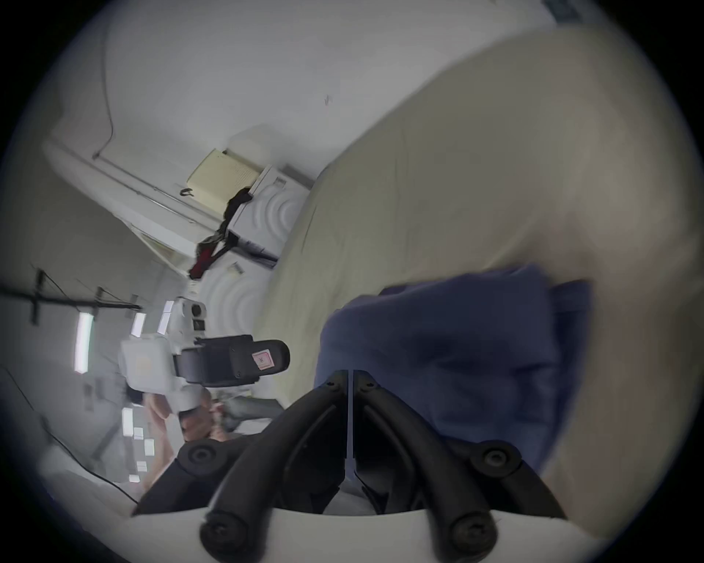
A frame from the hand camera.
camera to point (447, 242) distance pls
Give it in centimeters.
16.2 centimeters.
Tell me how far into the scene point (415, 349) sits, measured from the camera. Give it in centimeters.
13.3 centimeters.
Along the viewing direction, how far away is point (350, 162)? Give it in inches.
22.2 inches.
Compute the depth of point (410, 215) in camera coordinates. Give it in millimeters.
222 millimeters.
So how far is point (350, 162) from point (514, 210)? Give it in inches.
22.0 inches.
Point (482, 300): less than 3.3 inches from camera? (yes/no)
No.
